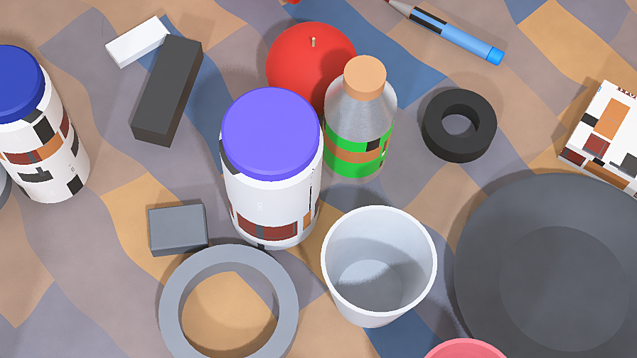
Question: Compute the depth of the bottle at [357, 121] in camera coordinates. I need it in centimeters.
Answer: 64.4 centimetres.

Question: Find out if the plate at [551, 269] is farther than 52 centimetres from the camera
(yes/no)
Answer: Yes.

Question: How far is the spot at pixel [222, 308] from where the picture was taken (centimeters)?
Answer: 69.2 centimetres.

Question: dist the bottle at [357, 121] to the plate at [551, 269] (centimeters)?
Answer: 20.4 centimetres.

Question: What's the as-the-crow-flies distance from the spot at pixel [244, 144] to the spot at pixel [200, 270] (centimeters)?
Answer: 13.9 centimetres.

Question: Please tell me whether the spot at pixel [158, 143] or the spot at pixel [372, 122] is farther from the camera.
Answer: The spot at pixel [158, 143].

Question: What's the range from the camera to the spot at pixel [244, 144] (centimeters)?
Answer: 58.3 centimetres.

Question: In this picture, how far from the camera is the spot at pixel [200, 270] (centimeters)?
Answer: 67.9 centimetres.

